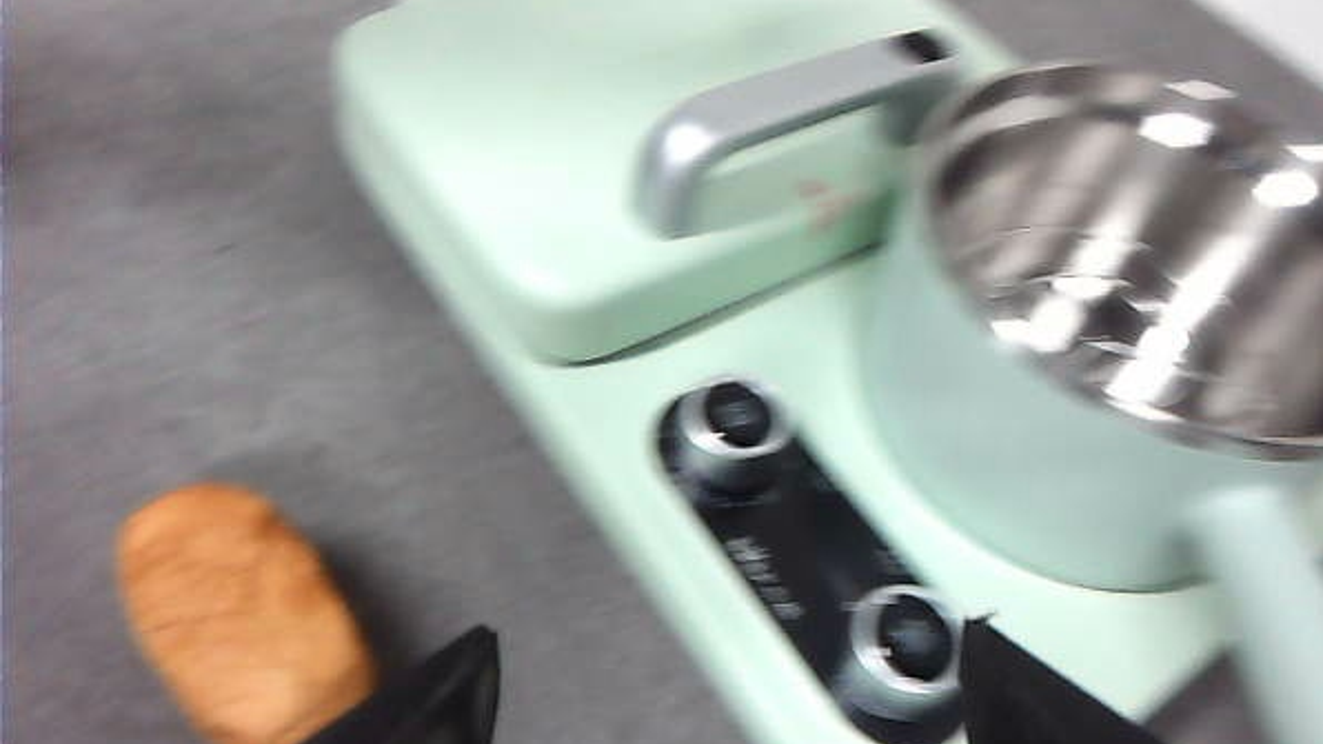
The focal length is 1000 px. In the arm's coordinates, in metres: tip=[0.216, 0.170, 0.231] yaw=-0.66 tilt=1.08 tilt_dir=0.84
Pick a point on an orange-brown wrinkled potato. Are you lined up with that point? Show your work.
Orange-brown wrinkled potato: at (238, 618)
Spot straight below the gripper: below the image
Gap right in the image ≈ -0.116 m
Gap up in the image ≈ 0.079 m
Image right, in the arm's axes = (cos(yaw), sin(yaw)) = (cos(-0.66), sin(-0.66)) = (0.790, -0.613)
Image up, in the arm's axes = (-sin(yaw), cos(yaw)) = (0.613, 0.790)
Move = gap right × image right + gap up × image up = -0.116 × (0.790, -0.613) + 0.079 × (0.613, 0.790) = (-0.043, 0.134) m
Target = tip + move = (0.216, 0.170) + (-0.043, 0.134) = (0.173, 0.304) m
Distance to move = √((-0.043)² + 0.134²) = 0.141 m
Lined up (within 0.02 m)? 0.141 ≥ 0.02, so no
